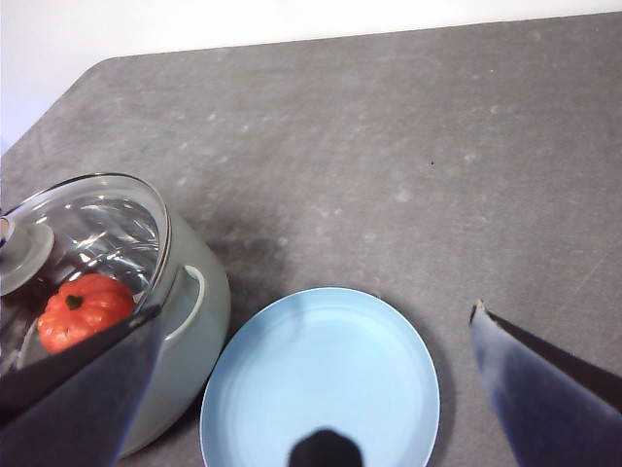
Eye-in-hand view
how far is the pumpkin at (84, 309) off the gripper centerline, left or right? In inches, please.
left by 7.8 inches
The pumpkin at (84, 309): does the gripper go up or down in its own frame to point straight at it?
down
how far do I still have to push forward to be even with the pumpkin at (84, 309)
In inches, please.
8.3 inches
